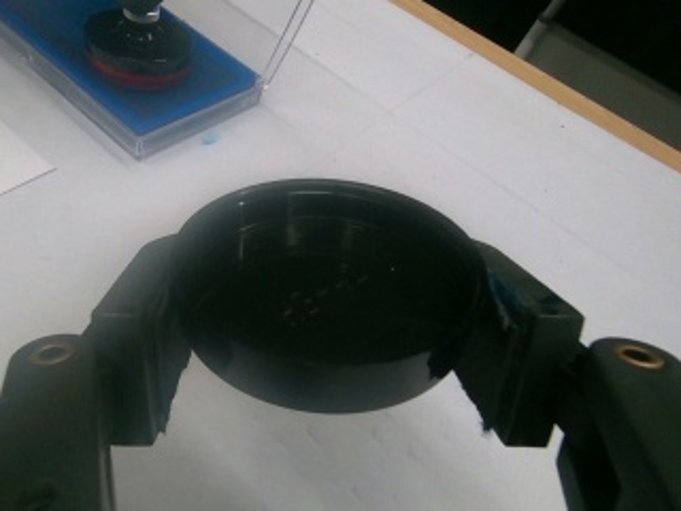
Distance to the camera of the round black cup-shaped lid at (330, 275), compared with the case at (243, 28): closer.
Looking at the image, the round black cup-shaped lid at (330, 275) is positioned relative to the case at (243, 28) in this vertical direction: down.
